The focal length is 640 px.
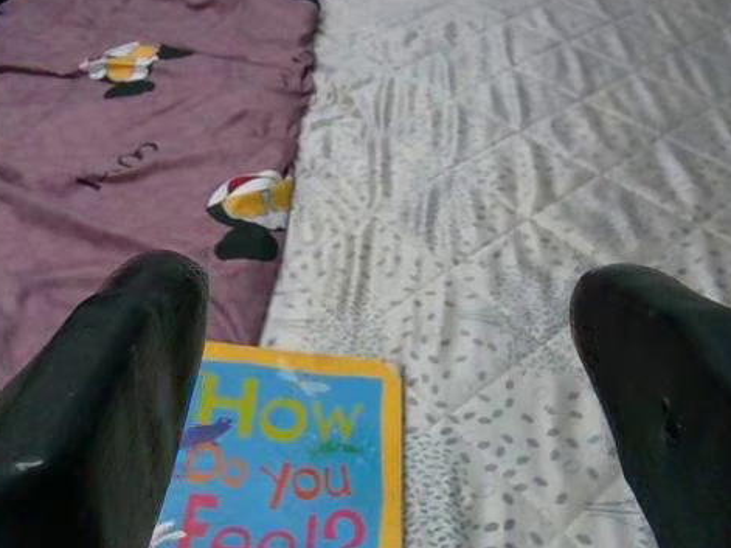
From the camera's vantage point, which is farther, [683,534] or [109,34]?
[109,34]

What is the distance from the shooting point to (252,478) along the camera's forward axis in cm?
38.7

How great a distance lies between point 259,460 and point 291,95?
438mm

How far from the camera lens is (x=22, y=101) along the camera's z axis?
70.9cm

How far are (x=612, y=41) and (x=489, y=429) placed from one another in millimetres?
573

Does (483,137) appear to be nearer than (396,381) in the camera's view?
No

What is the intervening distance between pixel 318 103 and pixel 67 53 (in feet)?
1.137

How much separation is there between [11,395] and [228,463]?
35.0 cm

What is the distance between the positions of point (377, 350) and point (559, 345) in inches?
5.21

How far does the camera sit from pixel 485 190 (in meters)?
0.585

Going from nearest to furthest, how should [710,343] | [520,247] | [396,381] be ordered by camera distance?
1. [710,343]
2. [396,381]
3. [520,247]

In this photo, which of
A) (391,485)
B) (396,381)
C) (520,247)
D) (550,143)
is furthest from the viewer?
(550,143)

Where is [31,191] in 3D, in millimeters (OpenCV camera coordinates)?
(-316, -78, 584)

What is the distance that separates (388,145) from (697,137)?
0.309 meters

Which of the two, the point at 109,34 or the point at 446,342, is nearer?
the point at 446,342

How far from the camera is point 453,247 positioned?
1.760 ft

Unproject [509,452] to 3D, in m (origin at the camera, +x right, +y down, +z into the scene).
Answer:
(0.092, 0.115, 0.409)

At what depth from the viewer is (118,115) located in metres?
0.679

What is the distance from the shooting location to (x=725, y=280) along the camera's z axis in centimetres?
49.7

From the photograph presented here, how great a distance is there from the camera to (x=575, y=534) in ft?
1.221

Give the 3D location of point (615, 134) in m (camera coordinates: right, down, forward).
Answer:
(0.254, -0.142, 0.637)

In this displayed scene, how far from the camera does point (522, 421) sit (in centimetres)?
42.3

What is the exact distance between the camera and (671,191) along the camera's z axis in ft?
1.880
